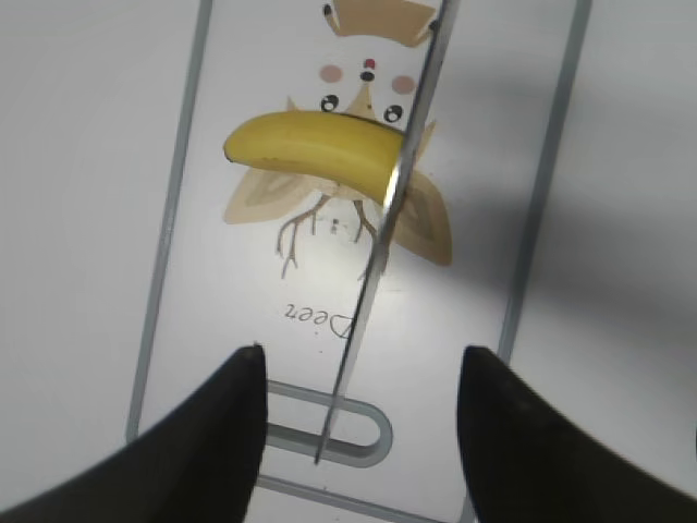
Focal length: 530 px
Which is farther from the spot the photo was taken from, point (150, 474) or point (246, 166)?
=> point (246, 166)
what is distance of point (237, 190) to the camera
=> 0.32 metres
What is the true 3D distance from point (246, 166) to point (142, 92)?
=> 0.08 metres
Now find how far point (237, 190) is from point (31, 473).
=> 0.25 metres
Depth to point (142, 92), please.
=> 0.33 metres
